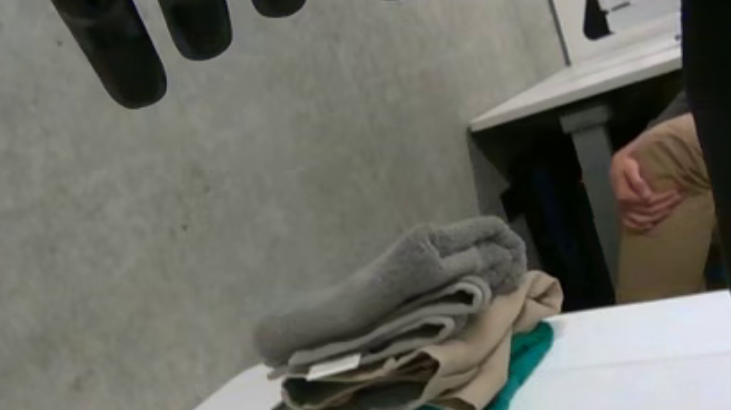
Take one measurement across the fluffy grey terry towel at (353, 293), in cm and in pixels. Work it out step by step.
True size ~ 24.1 cm
Edges: (259, 324), (520, 240)
Apparent size = sqrt((520 - 259)**2 + (324 - 240)**2) = 274 px
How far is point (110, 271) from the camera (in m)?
0.816
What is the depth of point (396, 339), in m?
0.546
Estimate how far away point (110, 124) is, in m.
0.852
